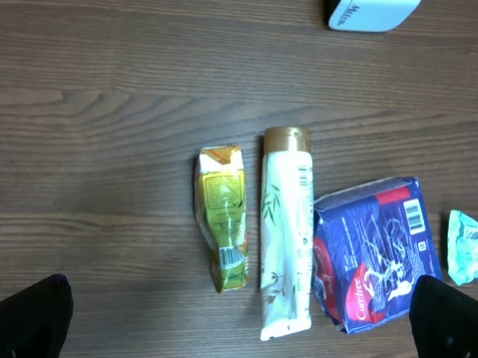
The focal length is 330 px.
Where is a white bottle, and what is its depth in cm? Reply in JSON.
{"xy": [286, 181], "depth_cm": 30.7}
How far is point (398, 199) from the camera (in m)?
0.32
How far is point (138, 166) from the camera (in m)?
0.33
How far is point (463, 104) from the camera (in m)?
0.40
